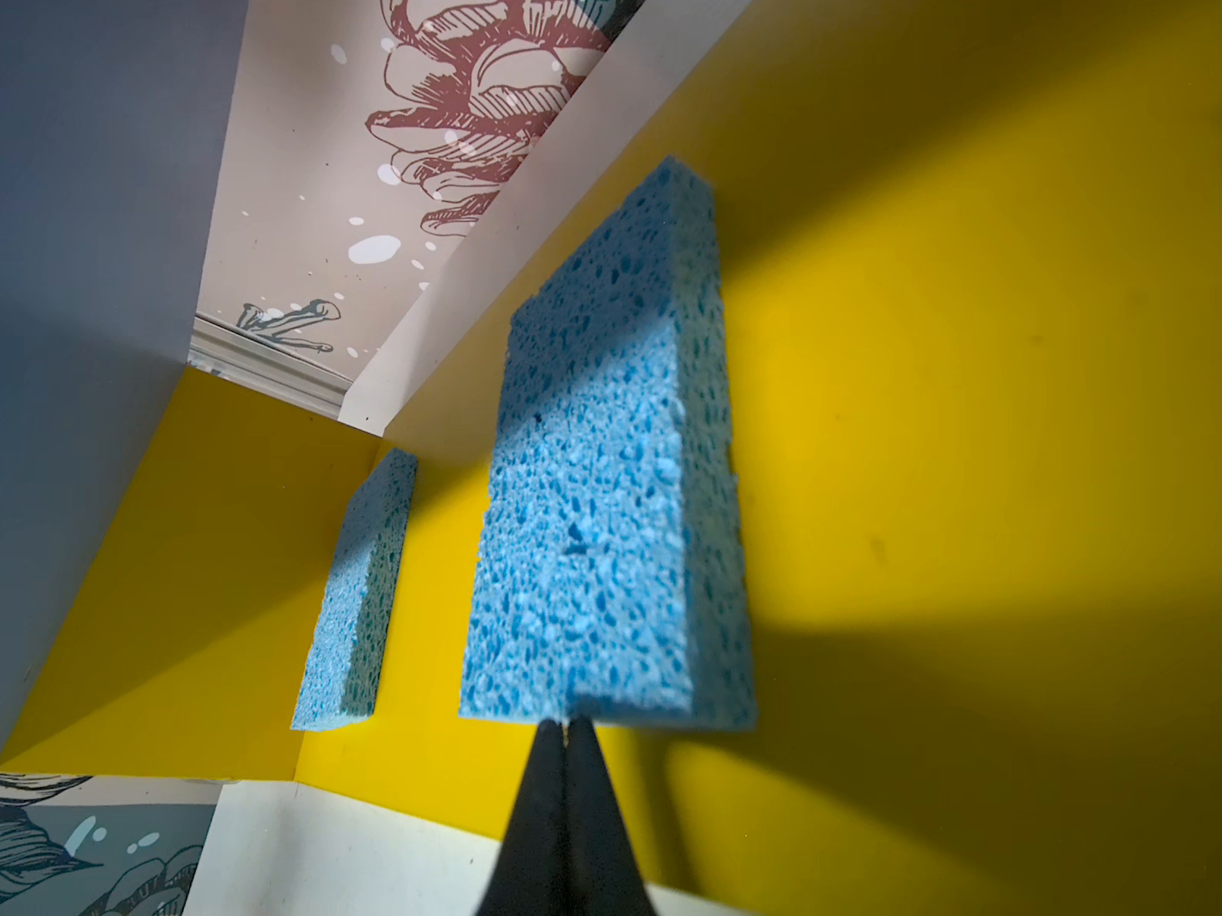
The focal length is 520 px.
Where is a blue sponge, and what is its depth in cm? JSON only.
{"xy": [611, 596], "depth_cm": 9.5}
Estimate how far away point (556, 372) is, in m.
0.140
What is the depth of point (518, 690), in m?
0.108
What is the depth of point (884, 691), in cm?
7.0
